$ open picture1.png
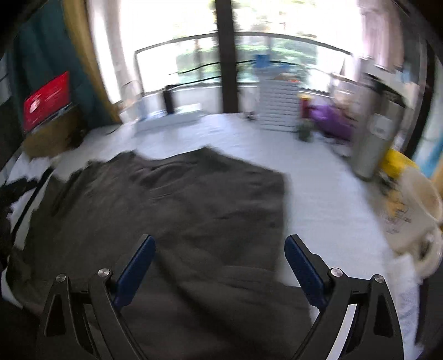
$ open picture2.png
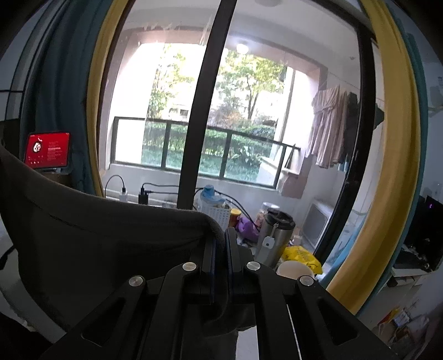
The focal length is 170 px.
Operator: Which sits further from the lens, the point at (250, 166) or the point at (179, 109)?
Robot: That's the point at (250, 166).
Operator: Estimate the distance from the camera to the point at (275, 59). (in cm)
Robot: I'd estimate 158.1 cm.
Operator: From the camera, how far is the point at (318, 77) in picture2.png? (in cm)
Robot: The point at (318, 77) in picture2.png sits about 162.5 cm away.
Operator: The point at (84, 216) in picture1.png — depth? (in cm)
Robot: The camera is 22.0 cm from the point at (84, 216) in picture1.png.
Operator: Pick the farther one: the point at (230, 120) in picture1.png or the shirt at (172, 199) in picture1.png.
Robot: The point at (230, 120) in picture1.png, I'd say.
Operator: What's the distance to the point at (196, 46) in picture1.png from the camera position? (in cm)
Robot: The depth is 134.7 cm.
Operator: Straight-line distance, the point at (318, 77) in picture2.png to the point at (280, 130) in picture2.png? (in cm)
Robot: About 98.6 cm.
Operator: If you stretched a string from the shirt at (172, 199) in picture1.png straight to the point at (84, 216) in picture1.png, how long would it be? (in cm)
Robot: Roughly 16.5 cm in a straight line.
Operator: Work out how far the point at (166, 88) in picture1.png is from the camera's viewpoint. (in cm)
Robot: It's about 37.3 cm away.
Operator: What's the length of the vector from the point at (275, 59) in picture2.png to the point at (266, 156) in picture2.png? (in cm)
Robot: It's about 132.5 cm.
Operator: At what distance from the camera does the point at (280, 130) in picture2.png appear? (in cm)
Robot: Maybe 202.1 cm.
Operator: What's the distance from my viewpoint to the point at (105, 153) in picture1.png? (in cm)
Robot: 35.9 cm or so.
